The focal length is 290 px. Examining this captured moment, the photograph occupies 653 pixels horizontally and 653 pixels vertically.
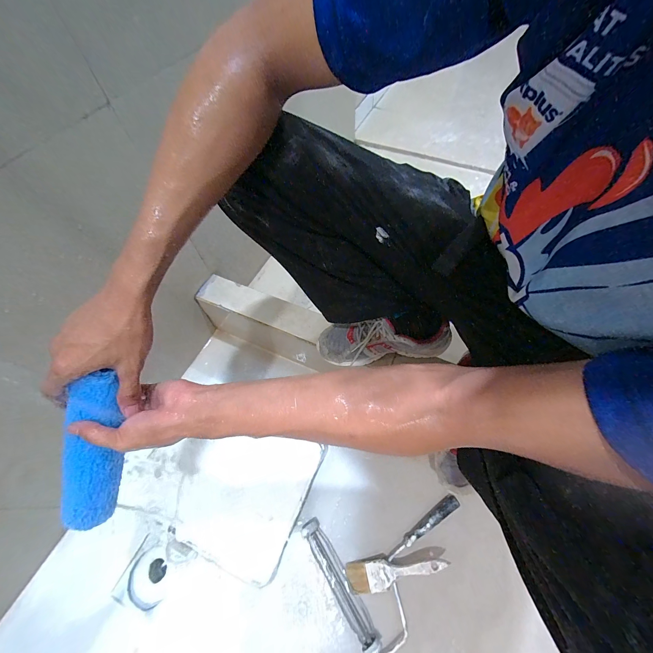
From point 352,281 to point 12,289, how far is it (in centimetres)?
49.6

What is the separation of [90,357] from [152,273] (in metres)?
0.105

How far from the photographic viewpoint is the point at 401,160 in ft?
4.273

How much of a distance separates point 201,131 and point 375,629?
0.829 m

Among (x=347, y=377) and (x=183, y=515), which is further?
(x=183, y=515)

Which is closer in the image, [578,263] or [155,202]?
[578,263]

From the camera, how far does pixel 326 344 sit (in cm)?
63.8

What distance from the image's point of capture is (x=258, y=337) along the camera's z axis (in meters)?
0.854

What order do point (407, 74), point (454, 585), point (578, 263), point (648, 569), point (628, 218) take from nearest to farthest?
point (648, 569), point (628, 218), point (578, 263), point (407, 74), point (454, 585)

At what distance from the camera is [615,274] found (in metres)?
0.199

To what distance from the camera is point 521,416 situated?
0.202m

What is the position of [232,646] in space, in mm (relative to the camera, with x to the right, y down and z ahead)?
(-176, 602, 546)

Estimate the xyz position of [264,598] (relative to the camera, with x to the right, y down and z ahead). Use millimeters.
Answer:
(-125, 548, 585)

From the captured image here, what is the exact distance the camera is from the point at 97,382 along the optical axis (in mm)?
320

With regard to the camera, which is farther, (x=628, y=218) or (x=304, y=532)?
(x=304, y=532)

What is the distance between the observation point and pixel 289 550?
0.634m

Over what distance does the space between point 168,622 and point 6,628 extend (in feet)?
1.005

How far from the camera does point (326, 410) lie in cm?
29.0

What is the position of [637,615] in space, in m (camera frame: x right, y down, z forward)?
(0.149, 0.138, 0.138)

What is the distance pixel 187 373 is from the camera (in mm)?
817

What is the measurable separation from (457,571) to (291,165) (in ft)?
2.625

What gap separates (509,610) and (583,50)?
0.832 m

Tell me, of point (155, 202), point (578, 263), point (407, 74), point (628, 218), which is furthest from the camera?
point (155, 202)
